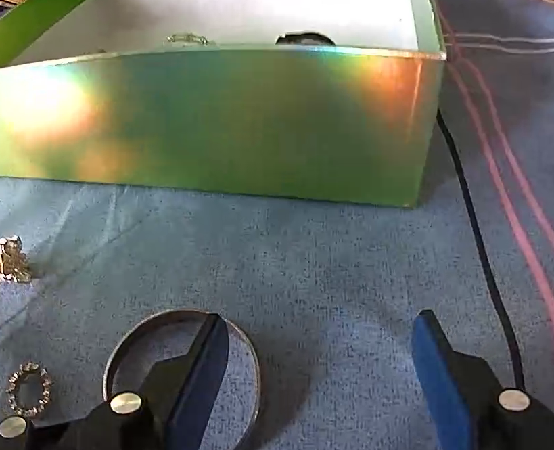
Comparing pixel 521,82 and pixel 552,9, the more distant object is pixel 552,9.
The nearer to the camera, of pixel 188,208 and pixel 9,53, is pixel 188,208.
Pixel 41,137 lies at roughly 179 mm from the camera.
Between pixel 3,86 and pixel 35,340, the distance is 114 mm.
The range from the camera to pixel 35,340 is 149 mm.
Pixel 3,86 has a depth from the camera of 157 mm.
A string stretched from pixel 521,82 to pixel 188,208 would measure 221 mm.
